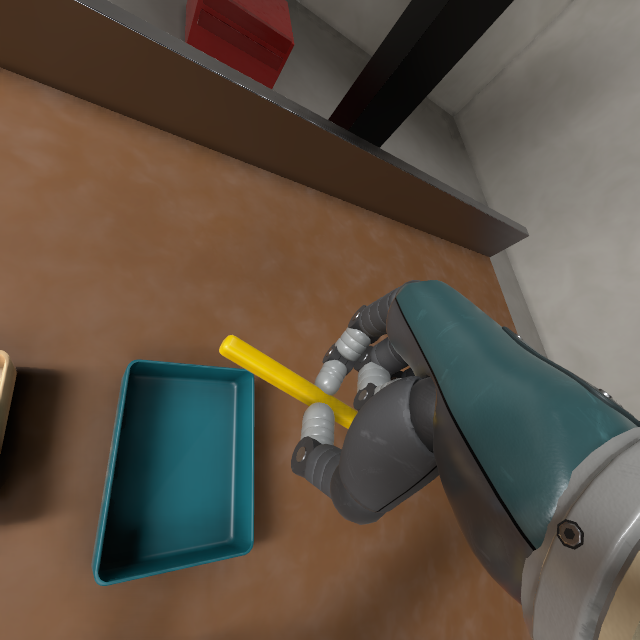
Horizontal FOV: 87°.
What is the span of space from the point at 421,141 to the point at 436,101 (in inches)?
46.99

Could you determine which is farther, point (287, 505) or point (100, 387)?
point (287, 505)

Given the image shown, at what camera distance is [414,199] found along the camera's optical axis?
73.0 centimetres

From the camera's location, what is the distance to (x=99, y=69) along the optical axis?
0.42m

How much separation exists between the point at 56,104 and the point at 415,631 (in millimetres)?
823

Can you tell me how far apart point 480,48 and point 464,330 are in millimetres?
4978

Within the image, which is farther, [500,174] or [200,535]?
[500,174]

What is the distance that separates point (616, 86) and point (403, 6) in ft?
6.87

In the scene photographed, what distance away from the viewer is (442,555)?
50.4cm

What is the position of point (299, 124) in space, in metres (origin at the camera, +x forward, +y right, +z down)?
(0.528, -0.032, -0.309)

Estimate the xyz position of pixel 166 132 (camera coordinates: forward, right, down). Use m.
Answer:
(0.511, -0.235, -0.287)

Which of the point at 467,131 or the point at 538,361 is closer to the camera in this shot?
the point at 538,361

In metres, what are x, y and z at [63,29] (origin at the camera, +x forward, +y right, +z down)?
(0.380, -0.292, -0.330)

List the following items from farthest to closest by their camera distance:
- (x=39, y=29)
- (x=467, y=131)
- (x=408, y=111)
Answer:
(x=467, y=131), (x=408, y=111), (x=39, y=29)

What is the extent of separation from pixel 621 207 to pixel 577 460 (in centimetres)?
394.2

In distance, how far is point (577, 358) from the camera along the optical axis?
3.04 metres

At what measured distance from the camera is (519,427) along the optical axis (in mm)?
69

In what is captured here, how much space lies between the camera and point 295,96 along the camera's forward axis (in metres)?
2.46

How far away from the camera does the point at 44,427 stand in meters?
0.31

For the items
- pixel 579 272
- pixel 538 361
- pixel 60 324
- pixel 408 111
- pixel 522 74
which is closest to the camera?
pixel 538 361

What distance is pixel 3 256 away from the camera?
337 millimetres

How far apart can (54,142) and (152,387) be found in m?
0.33

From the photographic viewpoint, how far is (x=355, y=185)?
0.67 meters
